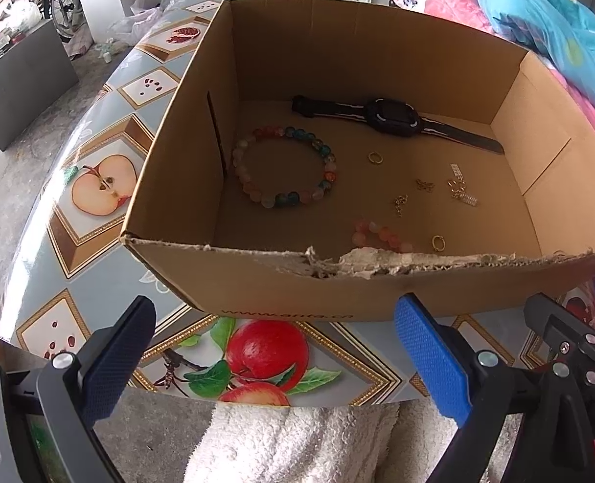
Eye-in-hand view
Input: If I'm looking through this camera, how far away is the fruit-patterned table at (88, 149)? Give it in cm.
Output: 23.8
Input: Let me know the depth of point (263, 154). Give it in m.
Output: 0.242
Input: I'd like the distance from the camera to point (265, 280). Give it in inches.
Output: 4.2
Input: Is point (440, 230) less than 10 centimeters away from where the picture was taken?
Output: No.
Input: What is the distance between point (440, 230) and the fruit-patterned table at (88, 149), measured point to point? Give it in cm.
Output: 33.4
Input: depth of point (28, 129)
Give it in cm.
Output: 90.4
